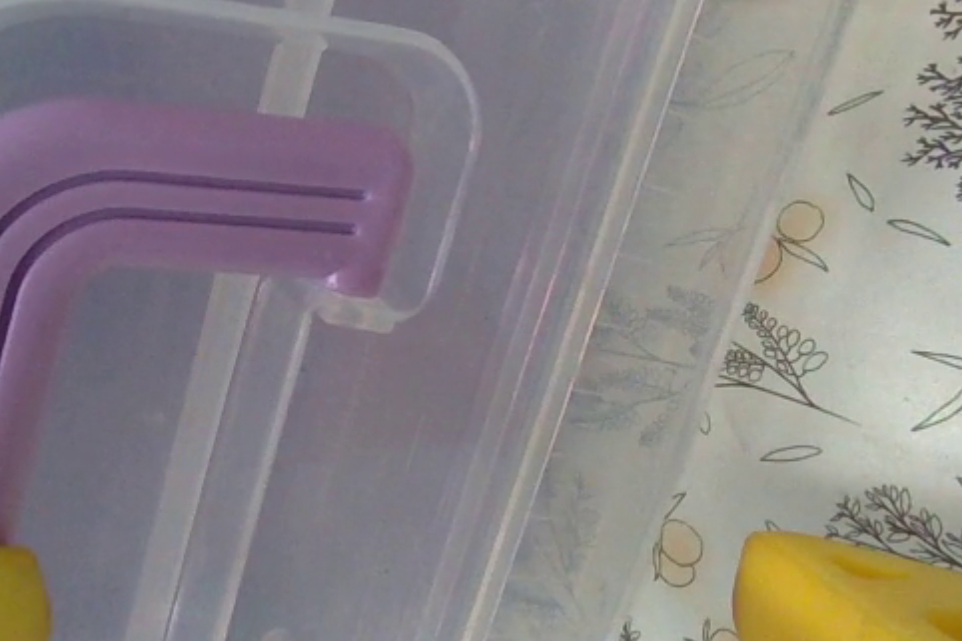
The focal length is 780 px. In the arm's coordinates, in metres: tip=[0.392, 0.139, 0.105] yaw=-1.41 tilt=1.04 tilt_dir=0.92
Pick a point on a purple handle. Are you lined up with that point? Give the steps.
Purple handle: pixel (96, 242)
Where the gripper would land if it went straight down: (734, 529)
Gap right in the image ≈ -0.001 m
Gap up in the image ≈ 0.035 m
Image right, in the arm's axes = (cos(yaw), sin(yaw)) = (cos(-1.41), sin(-1.41)) = (0.160, -0.987)
Image up, in the arm's axes = (-sin(yaw), cos(yaw)) = (0.987, 0.160)
Move = gap right · image right + gap up · image up = -0.001 · (0.160, -0.987) + 0.035 · (0.987, 0.160) = (0.034, 0.007) m
Target = tip + move = (0.392, 0.139) + (0.034, 0.007) = (0.426, 0.146) m
Length of the move = √(0.034² + 0.007²) = 0.035 m
Lined up (within 0.02 m)? 0.035 ≥ 0.02, so no
